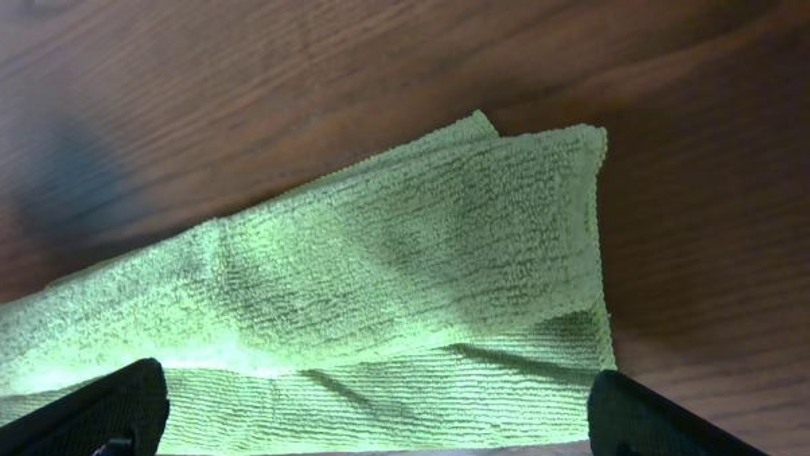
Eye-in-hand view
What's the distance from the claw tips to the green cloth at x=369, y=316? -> 56 mm
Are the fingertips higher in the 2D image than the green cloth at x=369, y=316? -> no
